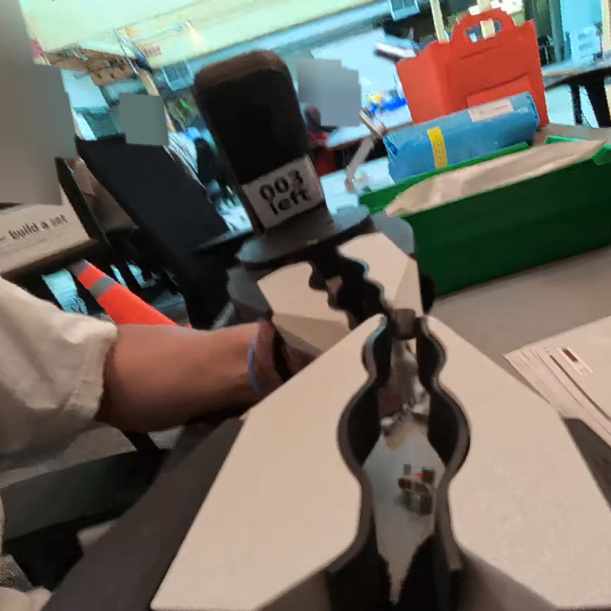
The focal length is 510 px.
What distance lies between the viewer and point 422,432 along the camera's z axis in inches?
13.77

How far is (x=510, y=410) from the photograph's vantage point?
3.53 inches

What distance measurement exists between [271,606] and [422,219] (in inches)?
19.48

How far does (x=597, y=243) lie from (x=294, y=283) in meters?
0.454

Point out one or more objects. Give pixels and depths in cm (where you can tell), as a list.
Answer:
- green bin [512,221]: 52.3 cm
- small grey pin [403,318]

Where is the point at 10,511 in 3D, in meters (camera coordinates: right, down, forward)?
(-0.259, 0.192, 0.505)

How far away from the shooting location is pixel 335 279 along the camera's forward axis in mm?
265

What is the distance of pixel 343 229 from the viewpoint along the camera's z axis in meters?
0.261

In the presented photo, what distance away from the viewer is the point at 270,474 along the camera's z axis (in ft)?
0.273

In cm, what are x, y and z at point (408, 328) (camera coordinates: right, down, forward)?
(3.1, 0.7, 14.3)

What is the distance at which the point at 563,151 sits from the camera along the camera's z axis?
1.691 feet

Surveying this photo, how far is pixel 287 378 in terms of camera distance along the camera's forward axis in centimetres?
25.1

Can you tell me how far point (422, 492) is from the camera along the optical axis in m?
0.276
